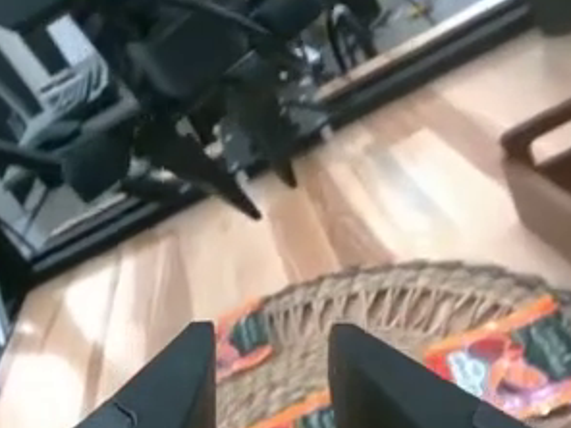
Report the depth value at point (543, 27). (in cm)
66.2 centimetres.

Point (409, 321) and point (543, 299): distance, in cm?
7.6 centimetres.

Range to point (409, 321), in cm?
39.3 centimetres.

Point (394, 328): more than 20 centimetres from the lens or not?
Yes.

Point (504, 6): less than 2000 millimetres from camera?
Yes.

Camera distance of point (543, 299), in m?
0.357 metres.

